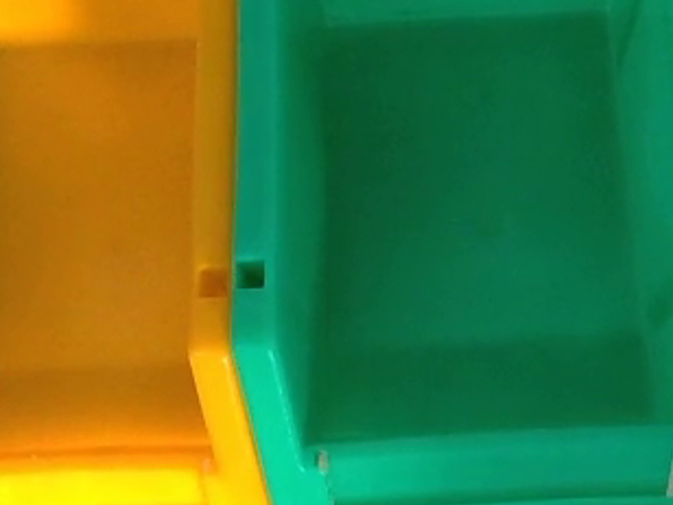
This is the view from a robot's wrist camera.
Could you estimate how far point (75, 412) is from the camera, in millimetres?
About 281 mm
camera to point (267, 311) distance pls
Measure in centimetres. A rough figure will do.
About 20 cm
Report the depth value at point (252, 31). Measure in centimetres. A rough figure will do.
About 22 cm
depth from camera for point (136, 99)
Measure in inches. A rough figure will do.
About 12 in
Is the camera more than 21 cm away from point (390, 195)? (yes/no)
Yes
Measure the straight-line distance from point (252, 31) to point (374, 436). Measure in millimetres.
About 122 mm
